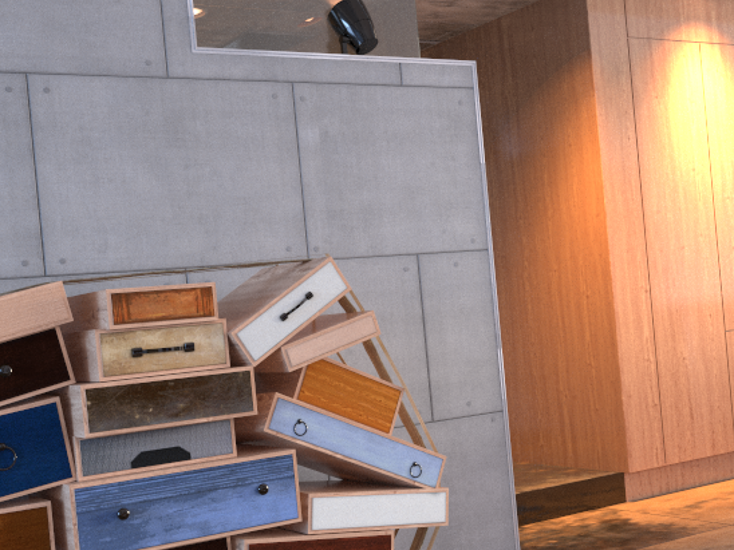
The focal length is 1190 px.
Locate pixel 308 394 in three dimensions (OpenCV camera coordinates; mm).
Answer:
(-186, 385, 3839)

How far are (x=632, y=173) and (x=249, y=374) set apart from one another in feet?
10.5

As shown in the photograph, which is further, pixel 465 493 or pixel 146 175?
pixel 465 493

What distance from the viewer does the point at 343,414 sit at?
12.8 feet

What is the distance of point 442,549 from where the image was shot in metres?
4.85

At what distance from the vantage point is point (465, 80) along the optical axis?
5.08 m

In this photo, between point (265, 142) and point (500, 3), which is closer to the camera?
point (265, 142)

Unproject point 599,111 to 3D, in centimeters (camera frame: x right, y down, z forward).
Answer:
(120, -84, 608)

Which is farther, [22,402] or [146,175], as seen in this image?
[146,175]

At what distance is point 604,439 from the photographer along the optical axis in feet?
20.2

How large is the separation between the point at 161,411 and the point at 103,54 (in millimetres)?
1468

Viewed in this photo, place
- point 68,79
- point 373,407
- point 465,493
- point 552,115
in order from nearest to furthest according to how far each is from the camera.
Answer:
point 373,407, point 68,79, point 465,493, point 552,115

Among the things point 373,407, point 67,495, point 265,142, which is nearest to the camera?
point 67,495

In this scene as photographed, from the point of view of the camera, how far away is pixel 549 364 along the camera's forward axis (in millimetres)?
6531

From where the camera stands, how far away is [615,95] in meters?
6.15

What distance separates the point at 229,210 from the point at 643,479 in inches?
113

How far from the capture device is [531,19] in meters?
6.50

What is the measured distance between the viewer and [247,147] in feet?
14.9

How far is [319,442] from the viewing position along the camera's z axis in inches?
149

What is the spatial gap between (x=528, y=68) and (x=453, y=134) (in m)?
1.70

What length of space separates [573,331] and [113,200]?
2.92m

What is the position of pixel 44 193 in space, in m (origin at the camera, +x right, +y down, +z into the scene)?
(-1.10, -0.28, 4.17)

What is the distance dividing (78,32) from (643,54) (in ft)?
10.5
